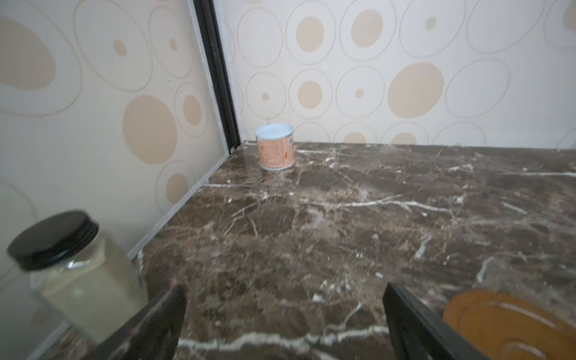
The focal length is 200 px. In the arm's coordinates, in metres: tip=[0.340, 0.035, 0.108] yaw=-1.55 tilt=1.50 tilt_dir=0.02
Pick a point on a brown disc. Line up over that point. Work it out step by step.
Brown disc: pixel (505, 324)
Going straight down, the gripper lands: below the image
Gap right in the image ≈ 0.170 m
Gap up in the image ≈ 0.026 m
Image right, in the arm's axes = (cos(yaw), sin(yaw)) = (cos(-1.55), sin(-1.55)) = (0.021, -1.000)
Image up, in the arm's axes = (-sin(yaw), cos(yaw)) = (1.000, 0.021)
Move = gap right * image right + gap up * image up = 0.170 * (0.021, -1.000) + 0.026 * (1.000, 0.021) = (0.030, -0.169) m
Goal = tip + move = (0.340, 0.035) + (0.030, -0.169) = (0.370, -0.134) m
Distance to move = sqrt(0.030^2 + (-0.169)^2) = 0.172 m
Lined up before the move (within 0.02 m)? 0.172 >= 0.02, so no
